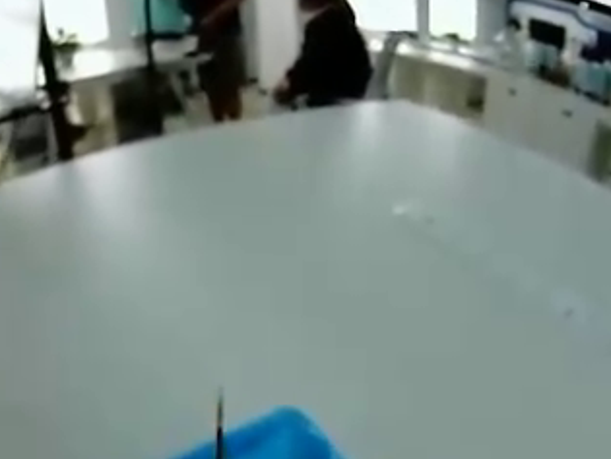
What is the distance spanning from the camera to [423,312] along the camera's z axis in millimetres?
341

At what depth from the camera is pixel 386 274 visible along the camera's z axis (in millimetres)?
388

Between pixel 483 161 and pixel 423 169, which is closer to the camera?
pixel 423 169

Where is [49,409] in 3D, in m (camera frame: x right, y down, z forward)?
(-0.169, 0.121, 0.218)

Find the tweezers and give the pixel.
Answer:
(220, 452)

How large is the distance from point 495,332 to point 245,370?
218 mm

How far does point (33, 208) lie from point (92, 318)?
0.273 metres

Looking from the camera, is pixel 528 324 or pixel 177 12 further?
pixel 177 12

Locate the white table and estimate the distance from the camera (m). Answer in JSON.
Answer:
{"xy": [367, 268], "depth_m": 0.392}

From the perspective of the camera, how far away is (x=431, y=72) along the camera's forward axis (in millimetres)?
2892

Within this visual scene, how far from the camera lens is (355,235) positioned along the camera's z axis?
0.445 metres

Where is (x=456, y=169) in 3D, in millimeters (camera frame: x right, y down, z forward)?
(257, -103, 657)

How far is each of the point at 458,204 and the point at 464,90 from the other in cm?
268.4

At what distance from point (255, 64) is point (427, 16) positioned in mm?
2393

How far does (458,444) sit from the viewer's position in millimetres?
230

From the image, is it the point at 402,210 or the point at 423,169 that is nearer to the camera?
the point at 402,210

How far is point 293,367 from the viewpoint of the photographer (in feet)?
0.919

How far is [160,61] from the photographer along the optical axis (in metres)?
1.862

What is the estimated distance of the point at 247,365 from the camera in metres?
0.278
